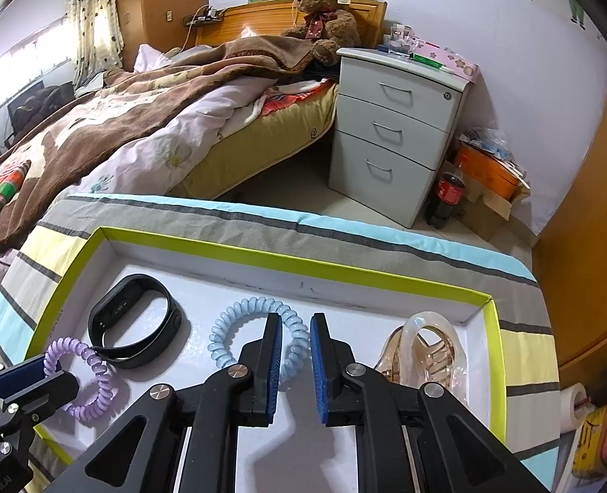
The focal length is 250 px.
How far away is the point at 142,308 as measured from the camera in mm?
141

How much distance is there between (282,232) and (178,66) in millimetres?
1175

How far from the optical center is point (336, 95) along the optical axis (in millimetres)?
770

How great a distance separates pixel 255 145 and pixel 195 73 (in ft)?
1.47

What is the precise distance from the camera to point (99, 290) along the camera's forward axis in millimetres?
145

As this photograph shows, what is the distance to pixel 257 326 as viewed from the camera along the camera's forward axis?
141mm

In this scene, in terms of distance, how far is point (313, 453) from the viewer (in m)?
0.10

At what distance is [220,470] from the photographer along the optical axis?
0.04m

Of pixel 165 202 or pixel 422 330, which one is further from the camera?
pixel 165 202

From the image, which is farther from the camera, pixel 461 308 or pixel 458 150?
pixel 458 150

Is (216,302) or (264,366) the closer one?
(264,366)

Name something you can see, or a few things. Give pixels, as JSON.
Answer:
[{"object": "pale blue coil bracelet", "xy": [254, 335]}, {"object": "lilac coil bracelet", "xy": [89, 377]}, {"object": "black fitness band", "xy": [134, 319]}]

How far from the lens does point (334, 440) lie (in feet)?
0.33

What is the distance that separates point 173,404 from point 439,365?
0.11 meters

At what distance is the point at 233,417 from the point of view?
0.06 meters

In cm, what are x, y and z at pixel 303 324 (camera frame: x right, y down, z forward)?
(0.0, 4.4, 13.8)

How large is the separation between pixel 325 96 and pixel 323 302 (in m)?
0.83

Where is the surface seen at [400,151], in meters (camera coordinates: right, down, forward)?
(0.319, -0.314, 0.752)
